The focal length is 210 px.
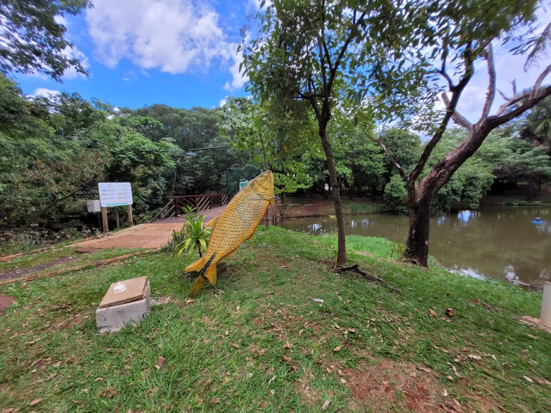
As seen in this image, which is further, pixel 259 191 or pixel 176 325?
pixel 259 191

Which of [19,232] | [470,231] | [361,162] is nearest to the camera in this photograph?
[19,232]

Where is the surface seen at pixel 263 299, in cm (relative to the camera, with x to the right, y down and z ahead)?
(-13, 102, 233)

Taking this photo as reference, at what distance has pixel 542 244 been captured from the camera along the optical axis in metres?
8.67

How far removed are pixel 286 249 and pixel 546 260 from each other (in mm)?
9249

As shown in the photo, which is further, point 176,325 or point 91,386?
point 176,325

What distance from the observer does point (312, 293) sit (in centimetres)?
245

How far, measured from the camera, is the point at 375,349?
1676mm

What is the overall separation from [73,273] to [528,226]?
1937 centimetres

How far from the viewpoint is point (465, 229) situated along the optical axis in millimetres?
11820

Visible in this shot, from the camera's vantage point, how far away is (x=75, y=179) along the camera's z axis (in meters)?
6.87

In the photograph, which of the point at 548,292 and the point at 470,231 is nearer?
the point at 548,292

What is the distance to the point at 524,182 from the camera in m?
21.8

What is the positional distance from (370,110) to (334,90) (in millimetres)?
741

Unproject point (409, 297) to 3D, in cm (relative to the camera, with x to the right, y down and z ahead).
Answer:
(157, 107, 248)

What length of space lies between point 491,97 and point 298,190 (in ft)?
55.9

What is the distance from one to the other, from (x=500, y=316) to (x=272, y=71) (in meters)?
3.67

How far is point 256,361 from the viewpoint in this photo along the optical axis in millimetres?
1549

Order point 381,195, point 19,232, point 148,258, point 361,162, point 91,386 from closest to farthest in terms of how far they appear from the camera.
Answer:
1. point 91,386
2. point 148,258
3. point 19,232
4. point 361,162
5. point 381,195

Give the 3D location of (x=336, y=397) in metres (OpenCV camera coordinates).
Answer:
(0.37, 1.17, 1.30)

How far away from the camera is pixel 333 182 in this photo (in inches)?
124

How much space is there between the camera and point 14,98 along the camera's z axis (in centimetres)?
411

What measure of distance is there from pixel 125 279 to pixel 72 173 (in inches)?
245
